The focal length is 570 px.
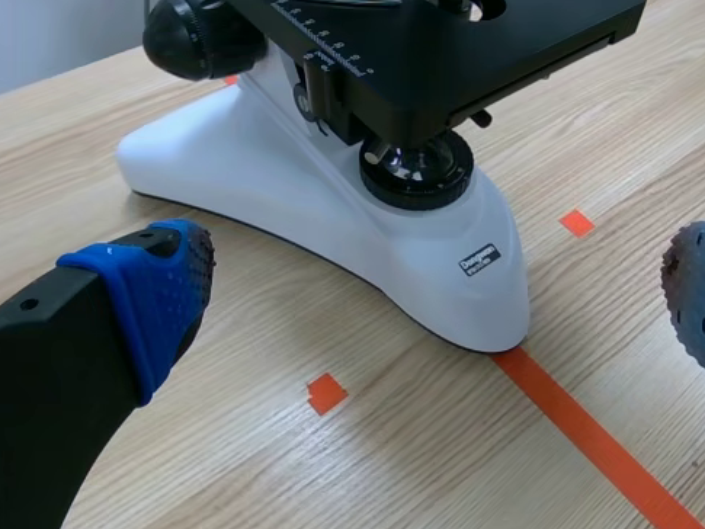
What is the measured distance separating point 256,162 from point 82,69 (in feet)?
0.85

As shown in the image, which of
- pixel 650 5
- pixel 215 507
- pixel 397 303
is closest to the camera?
pixel 215 507

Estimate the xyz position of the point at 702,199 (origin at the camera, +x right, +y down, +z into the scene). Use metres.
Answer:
(0.266, -0.049, 0.413)

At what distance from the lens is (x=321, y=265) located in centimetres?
38.5

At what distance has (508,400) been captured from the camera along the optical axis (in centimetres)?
32.4

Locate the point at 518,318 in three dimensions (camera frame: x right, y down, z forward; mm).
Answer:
(97, 32, 328)

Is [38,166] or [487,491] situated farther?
[38,166]

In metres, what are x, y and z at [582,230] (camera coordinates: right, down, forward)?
(0.163, -0.024, 0.394)

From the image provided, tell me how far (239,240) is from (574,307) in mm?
227

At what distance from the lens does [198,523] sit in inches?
11.40

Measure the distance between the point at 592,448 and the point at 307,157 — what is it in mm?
243

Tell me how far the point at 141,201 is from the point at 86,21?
43.91 inches

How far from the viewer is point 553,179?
42.4 cm

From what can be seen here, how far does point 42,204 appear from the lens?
1.397 feet

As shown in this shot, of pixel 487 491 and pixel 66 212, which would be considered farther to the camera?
pixel 66 212

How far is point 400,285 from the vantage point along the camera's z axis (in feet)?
1.10

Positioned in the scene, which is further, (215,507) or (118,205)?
(118,205)

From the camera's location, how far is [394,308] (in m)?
0.36

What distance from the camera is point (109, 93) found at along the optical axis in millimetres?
503

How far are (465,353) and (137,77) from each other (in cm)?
38.3

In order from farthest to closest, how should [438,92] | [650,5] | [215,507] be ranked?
[650,5]
[215,507]
[438,92]

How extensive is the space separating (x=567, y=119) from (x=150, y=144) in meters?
0.33

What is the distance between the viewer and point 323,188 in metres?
0.36
